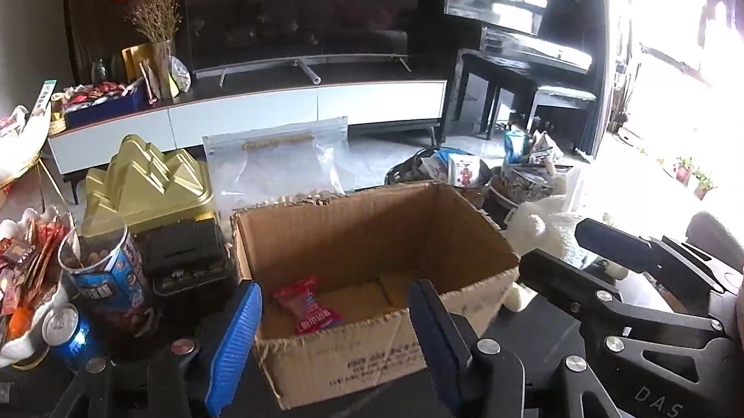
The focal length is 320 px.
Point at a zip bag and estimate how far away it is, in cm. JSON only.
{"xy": [281, 164], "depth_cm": 43.7}
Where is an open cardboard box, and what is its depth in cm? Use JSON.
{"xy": [368, 232], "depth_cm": 35.2}
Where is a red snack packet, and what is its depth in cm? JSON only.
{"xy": [308, 311], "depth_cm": 33.9}
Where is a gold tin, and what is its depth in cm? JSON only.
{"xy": [149, 185], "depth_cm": 36.1}
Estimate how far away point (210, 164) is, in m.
0.405
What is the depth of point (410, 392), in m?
0.292
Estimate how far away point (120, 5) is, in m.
1.027
